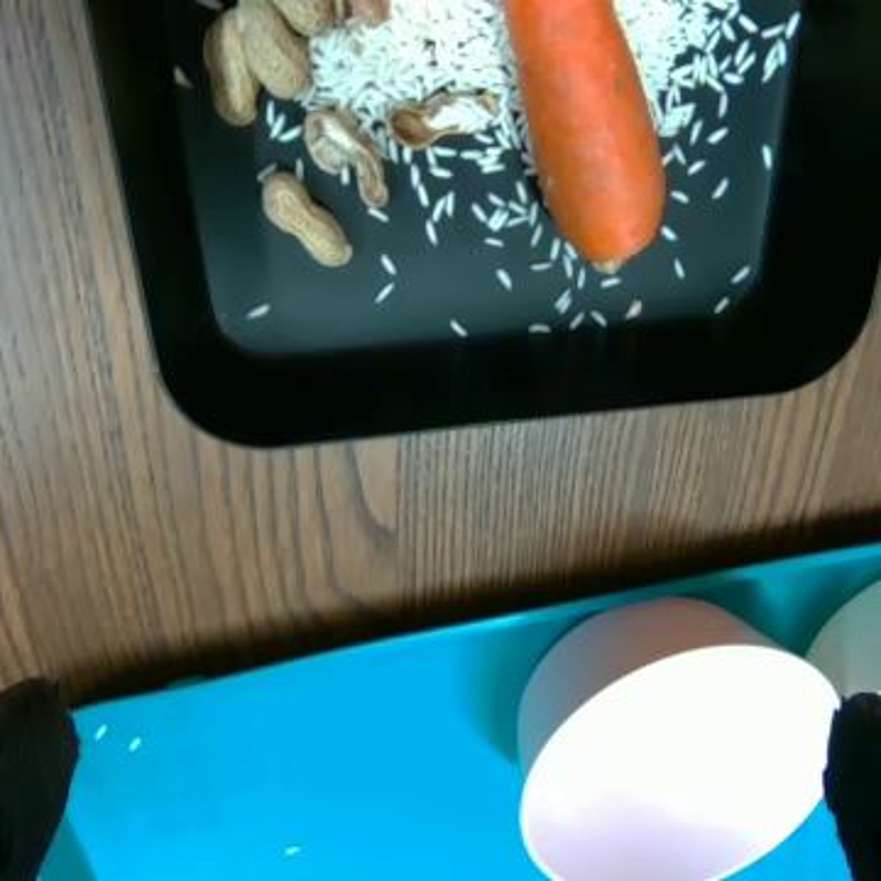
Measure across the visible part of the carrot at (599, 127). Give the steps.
Actual size ≈ 2.9 cm
Edges: (531, 141), (649, 117)
Apparent size = √((649 - 531)² + (141 - 117)²) = 120 px
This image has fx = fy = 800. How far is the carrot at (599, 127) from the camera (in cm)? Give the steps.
Distance from the camera = focal length · actual size / apparent size = 800 · 2.9 / 120 = 19.3 cm
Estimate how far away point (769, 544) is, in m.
0.30
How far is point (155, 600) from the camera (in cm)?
25.8
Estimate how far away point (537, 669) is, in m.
0.29
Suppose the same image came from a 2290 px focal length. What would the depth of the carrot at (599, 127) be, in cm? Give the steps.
Distance from the camera = focal length · actual size / apparent size = 2290 · 2.9 / 120 = 55.3 cm
